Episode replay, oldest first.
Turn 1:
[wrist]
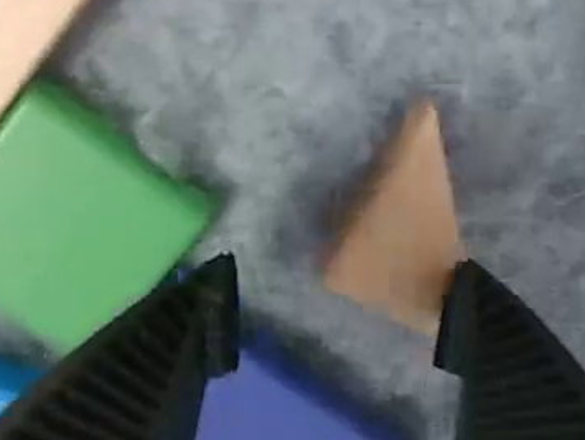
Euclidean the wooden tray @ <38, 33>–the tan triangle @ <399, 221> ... 6.2 cm
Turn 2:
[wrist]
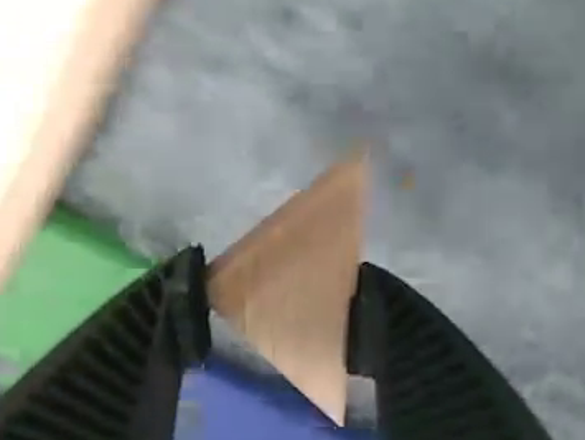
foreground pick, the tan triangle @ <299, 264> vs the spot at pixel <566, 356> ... the tan triangle @ <299, 264>
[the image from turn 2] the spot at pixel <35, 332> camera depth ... 15.9 cm
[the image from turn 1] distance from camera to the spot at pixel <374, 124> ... 12.1 cm
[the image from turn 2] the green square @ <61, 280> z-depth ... 15.4 cm
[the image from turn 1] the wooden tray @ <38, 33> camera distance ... 10.3 cm
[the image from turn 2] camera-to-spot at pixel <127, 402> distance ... 9.4 cm
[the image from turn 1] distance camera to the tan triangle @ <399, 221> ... 12.0 cm
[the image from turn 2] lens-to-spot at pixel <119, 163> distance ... 15.2 cm
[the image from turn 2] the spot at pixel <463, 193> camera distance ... 15.6 cm
